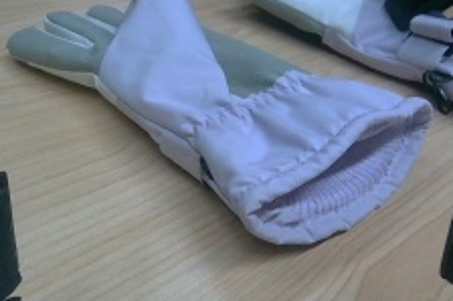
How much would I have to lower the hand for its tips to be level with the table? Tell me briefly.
The tool tip's height over the table is 2.0 inches.

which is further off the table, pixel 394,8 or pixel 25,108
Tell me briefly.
Of pixel 394,8 and pixel 25,108, pixel 394,8 is higher.

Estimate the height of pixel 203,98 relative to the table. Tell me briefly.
Relative to the table, the height of pixel 203,98 is 1.4 inches.

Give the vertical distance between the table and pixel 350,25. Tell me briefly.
Relative to the table, the height of pixel 350,25 is 0.9 inches.

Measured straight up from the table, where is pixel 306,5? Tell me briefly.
Pixel 306,5 is 1.1 inches above the table.

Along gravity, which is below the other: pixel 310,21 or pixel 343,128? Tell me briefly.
Of pixel 310,21 and pixel 343,128, pixel 310,21 is lower.

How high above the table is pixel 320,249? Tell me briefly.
Relative to the table, the height of pixel 320,249 is 0.0 inches.

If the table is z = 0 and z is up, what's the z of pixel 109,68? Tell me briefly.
Measured up from the table, pixel 109,68 is at 1.1 inches.

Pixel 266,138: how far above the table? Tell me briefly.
Pixel 266,138 is 1.2 inches above the table.

